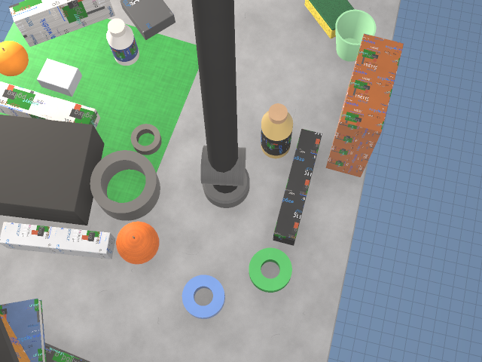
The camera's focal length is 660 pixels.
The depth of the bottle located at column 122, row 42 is 115.9 cm.
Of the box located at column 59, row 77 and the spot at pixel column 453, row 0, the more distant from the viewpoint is the spot at pixel column 453, row 0.
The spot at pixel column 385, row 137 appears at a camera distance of 209.0 cm.
